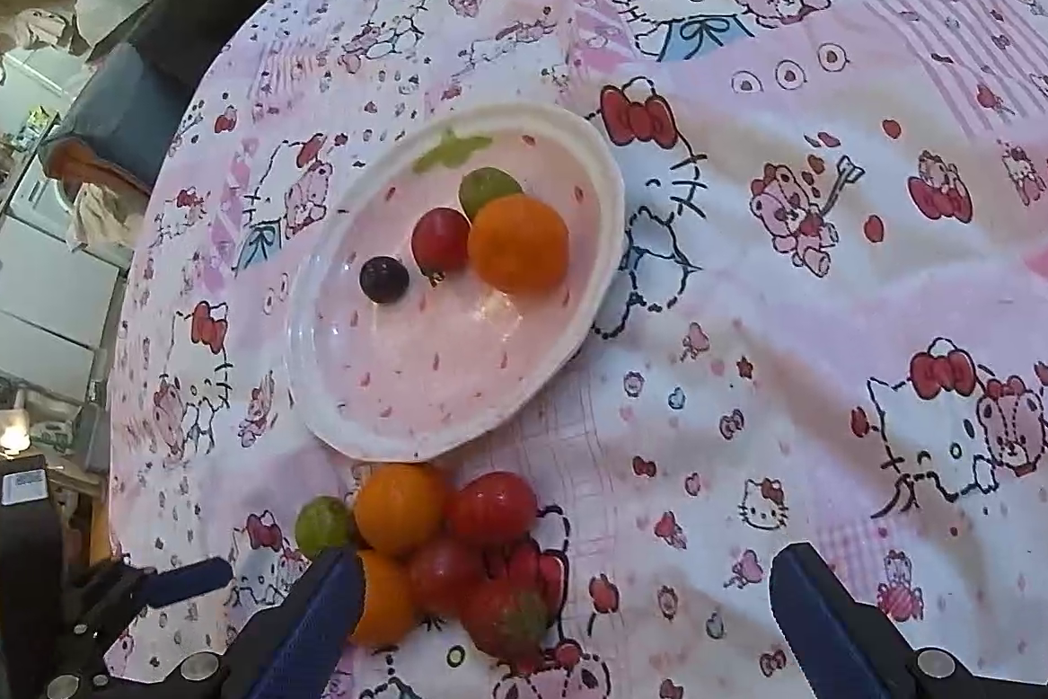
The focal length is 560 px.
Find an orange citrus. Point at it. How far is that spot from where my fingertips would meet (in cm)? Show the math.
Where the fingertips would meet: at (571, 552), depth ≈ 12.9 cm
Orange citrus: at (516, 234), depth ≈ 22.1 cm
Forward = object depth − fingertip depth = 22.1 − 12.9 = 9.2 cm
Right of the fingertips ≈ -2.2 cm
Down from the fingertips ≈ -10.5 cm
Straight-line distance = √(forward² + right² + down²) = √(9.2² + (-2.2)² + (-10.5)²) = 14.1 cm
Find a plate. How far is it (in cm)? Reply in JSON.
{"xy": [407, 380], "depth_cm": 26.8}
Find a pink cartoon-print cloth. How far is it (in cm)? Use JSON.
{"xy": [950, 124], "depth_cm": 16.2}
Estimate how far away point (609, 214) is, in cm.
22.4
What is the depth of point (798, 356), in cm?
17.0
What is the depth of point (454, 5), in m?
0.36
